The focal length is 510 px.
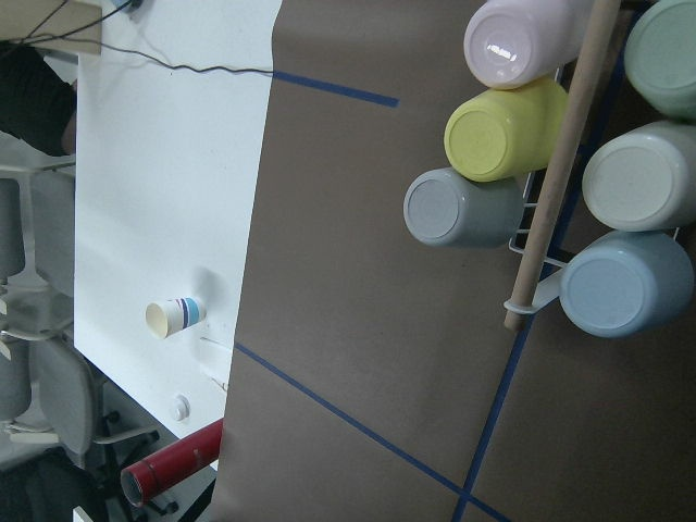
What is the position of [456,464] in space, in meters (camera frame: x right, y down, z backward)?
(0.126, 0.235, -0.591)

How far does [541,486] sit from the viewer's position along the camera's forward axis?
0.53 meters

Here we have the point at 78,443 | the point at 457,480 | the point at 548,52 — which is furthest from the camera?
the point at 78,443

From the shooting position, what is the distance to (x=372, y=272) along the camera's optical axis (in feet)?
2.01

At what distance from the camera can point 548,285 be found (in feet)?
1.14

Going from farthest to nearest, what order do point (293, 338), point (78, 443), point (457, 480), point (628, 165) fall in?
point (78, 443) → point (293, 338) → point (457, 480) → point (628, 165)

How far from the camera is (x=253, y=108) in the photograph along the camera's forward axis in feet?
2.71

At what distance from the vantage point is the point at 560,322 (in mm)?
493

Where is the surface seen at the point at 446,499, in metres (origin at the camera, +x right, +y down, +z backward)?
(0.118, 0.283, -0.607)

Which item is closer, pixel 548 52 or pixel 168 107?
pixel 548 52

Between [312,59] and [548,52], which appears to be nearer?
[548,52]

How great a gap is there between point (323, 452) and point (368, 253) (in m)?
0.31

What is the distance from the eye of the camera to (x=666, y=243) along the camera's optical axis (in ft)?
1.06

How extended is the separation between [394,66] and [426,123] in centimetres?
7.4

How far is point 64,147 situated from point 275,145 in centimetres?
84.0

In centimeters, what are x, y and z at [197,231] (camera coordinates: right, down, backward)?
(-28.9, -6.3, -96.9)

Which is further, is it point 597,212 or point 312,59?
point 312,59

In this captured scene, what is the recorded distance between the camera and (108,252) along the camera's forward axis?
3.873 feet

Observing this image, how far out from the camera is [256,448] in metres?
0.81

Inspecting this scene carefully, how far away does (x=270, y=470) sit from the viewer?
79.6 centimetres

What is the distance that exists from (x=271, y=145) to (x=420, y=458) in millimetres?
444

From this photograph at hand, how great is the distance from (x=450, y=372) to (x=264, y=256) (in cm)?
30.8

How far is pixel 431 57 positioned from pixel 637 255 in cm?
31.7
